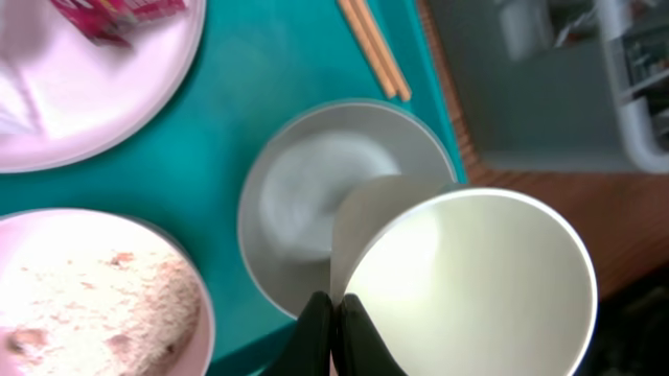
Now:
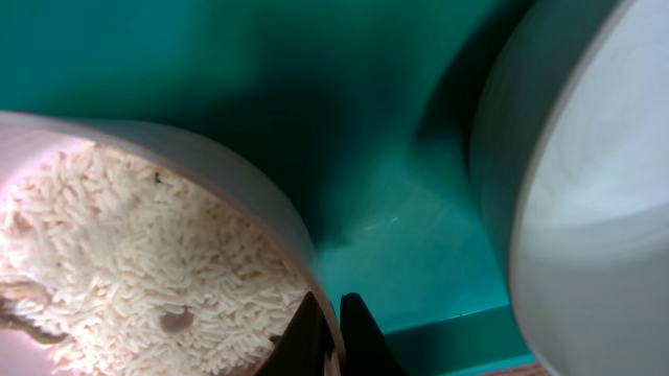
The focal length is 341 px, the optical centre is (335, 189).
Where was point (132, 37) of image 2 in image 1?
[94, 201]
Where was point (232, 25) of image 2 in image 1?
[141, 191]
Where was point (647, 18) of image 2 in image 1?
[315, 167]
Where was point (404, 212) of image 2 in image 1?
[239, 264]
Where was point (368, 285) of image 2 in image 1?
[230, 310]
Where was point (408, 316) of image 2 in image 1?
[258, 327]
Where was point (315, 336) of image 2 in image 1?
on the gripper
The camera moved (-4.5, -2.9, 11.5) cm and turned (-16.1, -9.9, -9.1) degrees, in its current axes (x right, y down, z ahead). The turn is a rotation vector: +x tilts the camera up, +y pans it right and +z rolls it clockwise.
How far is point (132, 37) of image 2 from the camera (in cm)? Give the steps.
Same point in image 1: (94, 201)
Lens distortion: small
Corrected for the turn = (94, 201) rotated by (16.1, 9.9, 9.1) degrees = (174, 75)
Shift in x = 174 - 132 = 42 px
Pixels from centre = 174 - 335 = -161 px
Depth = (focal length * move right - pixels from centre * move ahead) / shift = (341 * (-4.5) - (-161) * 11.5) / 42 = (-1534.5 - (-1851.5)) / 42 = 317 / 42 = 7.5 cm
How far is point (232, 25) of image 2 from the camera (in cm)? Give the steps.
Same point in image 1: (141, 191)
Lens distortion: small
Corrected for the turn = (141, 191) rotated by (16.1, 9.9, 9.1) degrees = (215, 71)
Shift in y = 71 - 25 = 46 px
Pixels from centre = 71 - 189 = -118 px
Depth = (focal length * move down - pixels from centre * move ahead) / shift = (341 * (-2.9) - (-118) * 11.5) / 46 = (-988.9 - (-1357)) / 46 = 368.1 / 46 = 8.0 cm
